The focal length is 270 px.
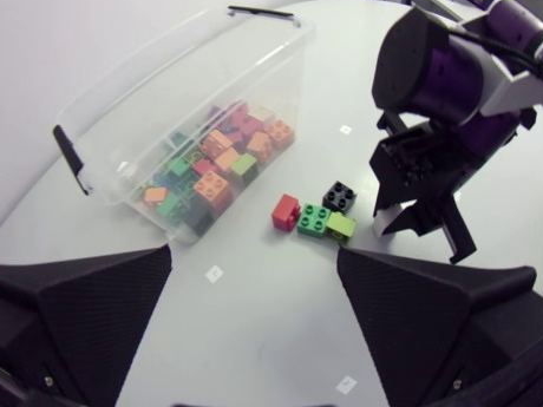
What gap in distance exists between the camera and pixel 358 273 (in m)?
0.09

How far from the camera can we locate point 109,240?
34.3cm

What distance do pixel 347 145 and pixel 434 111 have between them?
0.25 metres

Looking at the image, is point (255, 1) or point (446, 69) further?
point (255, 1)

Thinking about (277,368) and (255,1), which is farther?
(255,1)

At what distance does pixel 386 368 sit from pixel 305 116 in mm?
398

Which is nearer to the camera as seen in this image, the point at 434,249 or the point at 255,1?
the point at 434,249

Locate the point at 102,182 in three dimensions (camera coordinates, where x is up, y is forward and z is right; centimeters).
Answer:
(1.4, 16.7, -12.3)

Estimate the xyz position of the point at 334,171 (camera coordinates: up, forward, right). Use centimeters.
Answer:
(4.3, 35.8, 8.7)

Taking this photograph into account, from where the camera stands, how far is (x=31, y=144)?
0.39 m

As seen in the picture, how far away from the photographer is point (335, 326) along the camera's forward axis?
263 millimetres

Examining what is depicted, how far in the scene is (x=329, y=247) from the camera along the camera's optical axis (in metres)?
0.31

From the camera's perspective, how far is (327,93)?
1.442 feet

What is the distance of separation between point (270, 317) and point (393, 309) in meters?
0.23

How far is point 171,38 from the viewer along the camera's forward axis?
0.950ft

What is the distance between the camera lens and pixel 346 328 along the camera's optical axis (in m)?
0.26

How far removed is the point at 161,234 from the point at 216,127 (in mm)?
186
